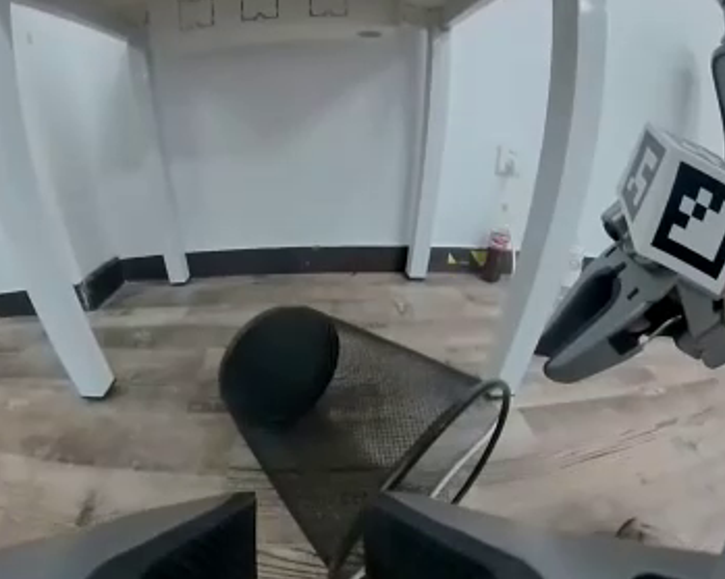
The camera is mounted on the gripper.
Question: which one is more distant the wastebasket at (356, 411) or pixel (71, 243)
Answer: pixel (71, 243)

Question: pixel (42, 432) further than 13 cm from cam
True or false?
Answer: true

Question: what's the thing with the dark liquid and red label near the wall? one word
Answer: bottle

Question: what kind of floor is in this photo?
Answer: it's a floor with a greyish-brown wood plank look.

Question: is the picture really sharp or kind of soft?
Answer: it's kind of soft, with fine details looking a bit blurry.

